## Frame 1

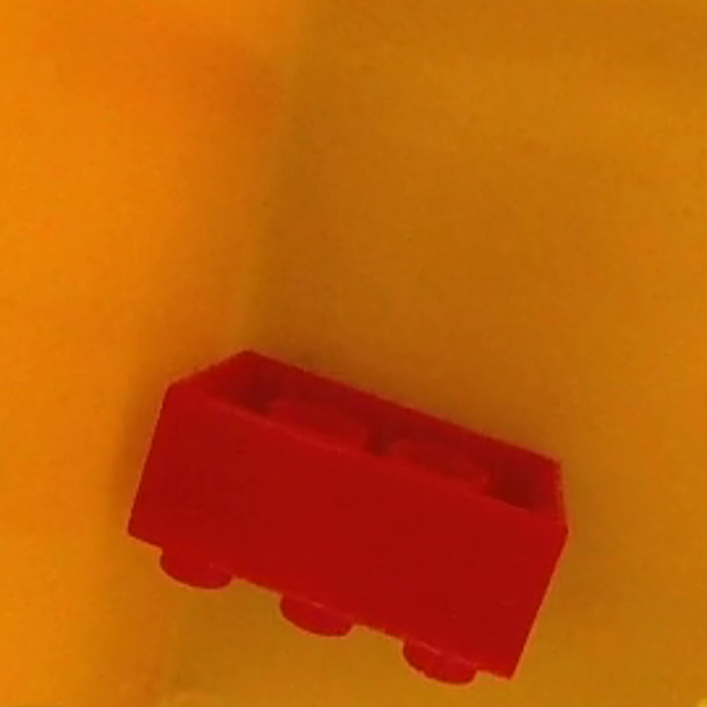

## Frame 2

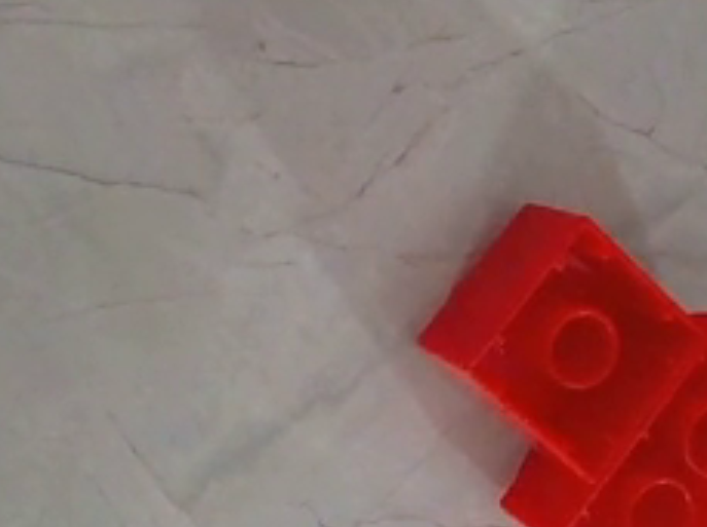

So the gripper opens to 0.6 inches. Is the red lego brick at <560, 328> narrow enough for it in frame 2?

No.

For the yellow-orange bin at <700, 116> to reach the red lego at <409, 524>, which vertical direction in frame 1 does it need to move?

Down.

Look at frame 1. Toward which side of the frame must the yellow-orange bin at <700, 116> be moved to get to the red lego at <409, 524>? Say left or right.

Left.

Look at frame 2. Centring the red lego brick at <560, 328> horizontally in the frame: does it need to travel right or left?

Left.

